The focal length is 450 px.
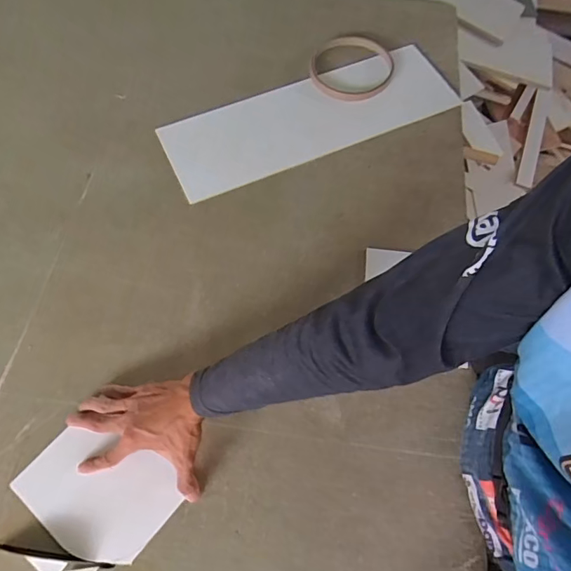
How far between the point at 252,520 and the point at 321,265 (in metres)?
0.37

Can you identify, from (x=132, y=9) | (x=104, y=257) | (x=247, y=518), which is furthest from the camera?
(x=132, y=9)

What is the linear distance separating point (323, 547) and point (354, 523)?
0.05 metres

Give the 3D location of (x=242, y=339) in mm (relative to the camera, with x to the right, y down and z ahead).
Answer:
(-63, 78, 653)

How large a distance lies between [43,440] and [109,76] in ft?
2.24

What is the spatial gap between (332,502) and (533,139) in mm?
1394

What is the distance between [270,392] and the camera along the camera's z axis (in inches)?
18.35

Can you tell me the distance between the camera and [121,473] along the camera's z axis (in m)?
0.56

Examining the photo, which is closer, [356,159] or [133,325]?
[133,325]

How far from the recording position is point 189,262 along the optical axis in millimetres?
700

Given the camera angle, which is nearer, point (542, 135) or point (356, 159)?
point (356, 159)

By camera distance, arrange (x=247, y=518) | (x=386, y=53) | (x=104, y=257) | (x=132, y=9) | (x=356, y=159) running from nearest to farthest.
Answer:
(x=247, y=518)
(x=104, y=257)
(x=356, y=159)
(x=386, y=53)
(x=132, y=9)

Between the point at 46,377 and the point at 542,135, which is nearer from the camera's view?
the point at 46,377

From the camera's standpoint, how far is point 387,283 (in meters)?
0.39

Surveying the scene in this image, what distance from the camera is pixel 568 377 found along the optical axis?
0.30m

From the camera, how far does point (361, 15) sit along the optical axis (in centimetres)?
88.6

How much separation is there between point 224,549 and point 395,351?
0.34 meters

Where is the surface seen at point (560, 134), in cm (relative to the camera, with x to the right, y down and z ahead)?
(92.4, -50.8, 152.1)

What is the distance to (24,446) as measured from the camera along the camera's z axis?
0.57 metres

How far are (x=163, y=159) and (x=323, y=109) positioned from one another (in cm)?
31.0

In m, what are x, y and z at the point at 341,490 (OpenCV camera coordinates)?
(0.072, 0.261, 0.569)

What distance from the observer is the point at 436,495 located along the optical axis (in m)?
0.57

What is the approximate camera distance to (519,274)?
29.5cm
